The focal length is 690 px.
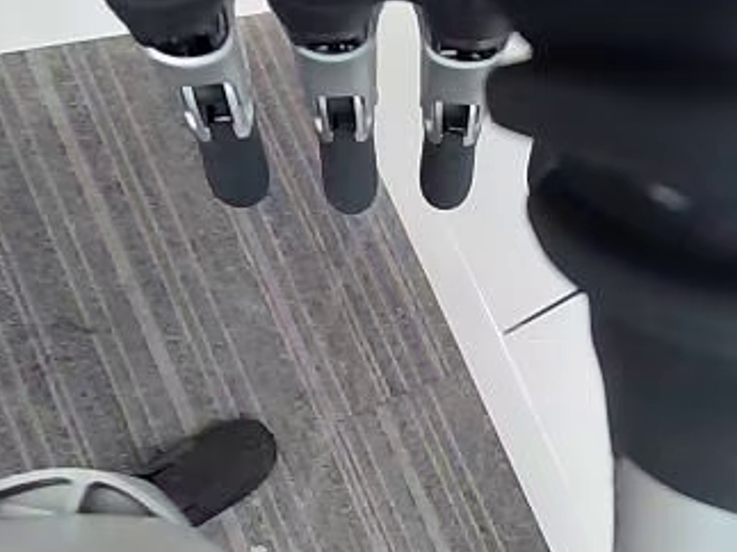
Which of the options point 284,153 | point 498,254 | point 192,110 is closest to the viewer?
point 192,110

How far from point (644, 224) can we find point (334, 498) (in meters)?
0.619

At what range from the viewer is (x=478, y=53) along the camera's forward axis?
0.476 feet

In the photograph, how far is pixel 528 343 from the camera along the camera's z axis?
57.3 cm

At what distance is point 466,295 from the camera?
65.4 cm

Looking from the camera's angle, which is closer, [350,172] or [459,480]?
[350,172]

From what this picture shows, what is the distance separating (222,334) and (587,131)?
2.020ft

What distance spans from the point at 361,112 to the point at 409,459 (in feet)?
1.723

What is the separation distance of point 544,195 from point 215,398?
0.597m

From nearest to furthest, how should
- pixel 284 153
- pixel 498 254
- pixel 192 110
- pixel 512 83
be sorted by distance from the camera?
pixel 512 83
pixel 192 110
pixel 498 254
pixel 284 153

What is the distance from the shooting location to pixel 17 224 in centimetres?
63.5

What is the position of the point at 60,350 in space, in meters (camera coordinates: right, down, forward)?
(-0.247, 0.060, 0.617)

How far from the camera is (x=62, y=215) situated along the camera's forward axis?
64.7cm

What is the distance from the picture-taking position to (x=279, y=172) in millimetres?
708

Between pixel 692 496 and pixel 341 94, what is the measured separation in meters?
0.145

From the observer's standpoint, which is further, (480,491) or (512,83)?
(480,491)

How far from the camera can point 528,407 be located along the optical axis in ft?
2.013

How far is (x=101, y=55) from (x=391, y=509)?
1.643ft

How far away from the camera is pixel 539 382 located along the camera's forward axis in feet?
1.901

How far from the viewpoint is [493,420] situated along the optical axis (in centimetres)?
69.6

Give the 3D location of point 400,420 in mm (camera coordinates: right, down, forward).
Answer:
(32, 139, 672)

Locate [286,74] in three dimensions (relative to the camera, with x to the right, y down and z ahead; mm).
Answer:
(-82, -210, 741)

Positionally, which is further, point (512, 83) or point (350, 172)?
point (350, 172)
